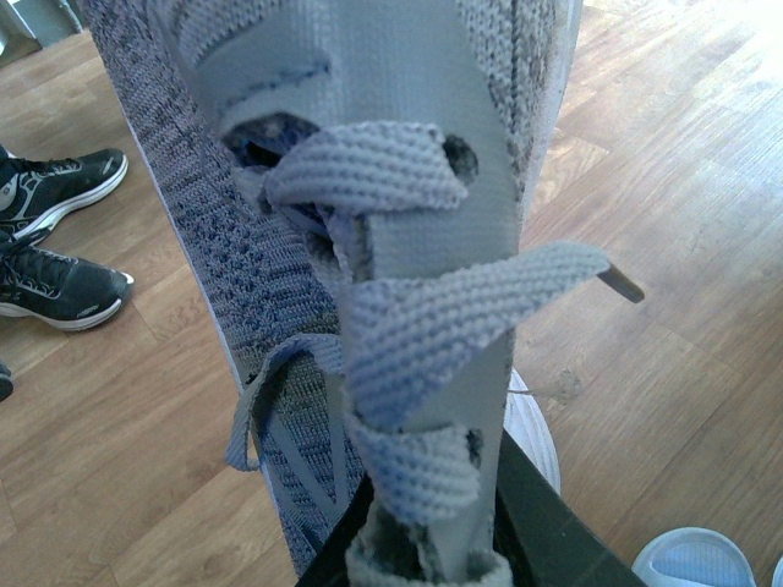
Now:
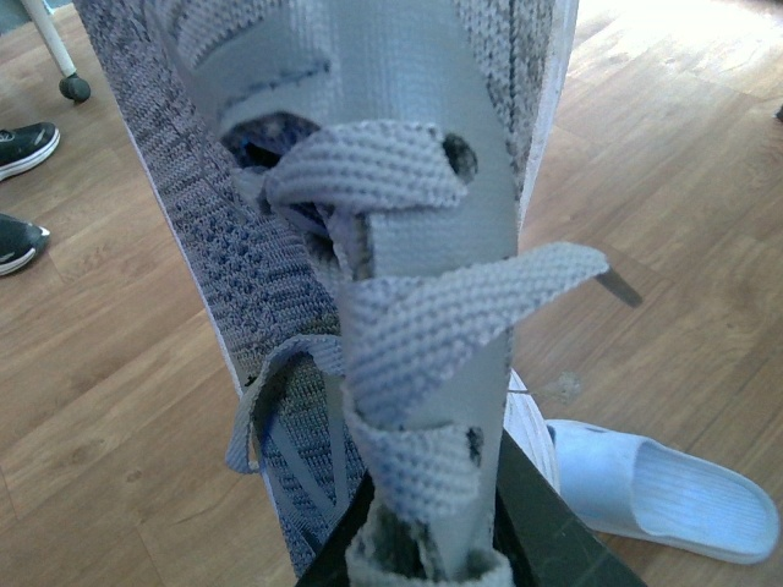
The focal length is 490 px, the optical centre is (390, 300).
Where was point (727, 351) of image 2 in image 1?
[729, 349]
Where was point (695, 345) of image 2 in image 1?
[697, 343]
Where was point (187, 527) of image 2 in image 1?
[190, 527]
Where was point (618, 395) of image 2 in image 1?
[620, 393]
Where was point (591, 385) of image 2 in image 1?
[593, 384]
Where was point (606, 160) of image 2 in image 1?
[607, 158]
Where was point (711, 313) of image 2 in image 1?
[713, 311]
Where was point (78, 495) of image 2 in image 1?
[82, 496]
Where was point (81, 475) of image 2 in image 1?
[84, 475]
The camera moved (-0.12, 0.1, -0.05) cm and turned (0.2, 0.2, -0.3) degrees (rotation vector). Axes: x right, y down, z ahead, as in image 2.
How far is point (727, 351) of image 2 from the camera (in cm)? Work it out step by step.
In image 1: (729, 349)
Lens distortion: small
Without the rotation = (729, 349) rotated by (-0.2, -0.2, 0.3) degrees = (726, 352)
Disparity in x = 726 - 727 = -1 px, too small to triangulate
Estimated depth ≈ 57.7 cm
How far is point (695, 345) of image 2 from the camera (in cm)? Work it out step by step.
In image 1: (697, 343)
Lens distortion: small
Without the rotation = (697, 343) rotated by (-0.2, -0.2, 0.3) degrees = (694, 346)
Disparity in x = 694 - 695 = -1 px, too small to triangulate
Estimated depth ≈ 58.7 cm
